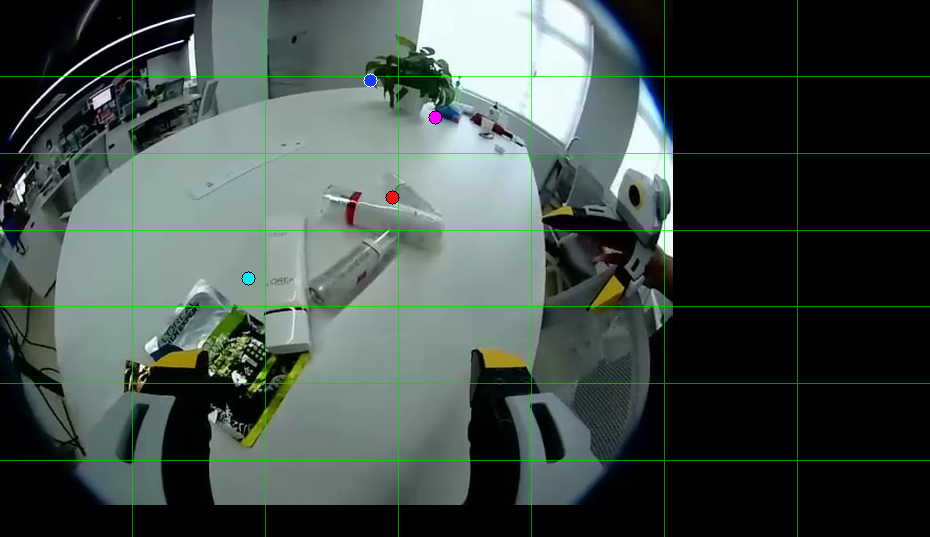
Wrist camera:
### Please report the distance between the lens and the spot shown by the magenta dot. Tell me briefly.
The spot shown by the magenta dot sits about 84.6 cm away.

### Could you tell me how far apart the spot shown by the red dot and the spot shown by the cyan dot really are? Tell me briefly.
About 25.4 cm apart.

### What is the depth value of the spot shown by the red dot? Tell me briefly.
Its depth is about 35.4 cm.

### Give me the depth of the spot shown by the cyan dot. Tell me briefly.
Close to 24.4 cm.

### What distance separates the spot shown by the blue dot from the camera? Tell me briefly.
The camera is 203.7 cm from the spot shown by the blue dot.

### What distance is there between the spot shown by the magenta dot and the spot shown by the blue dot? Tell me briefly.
My estimate is 183.2 cm.

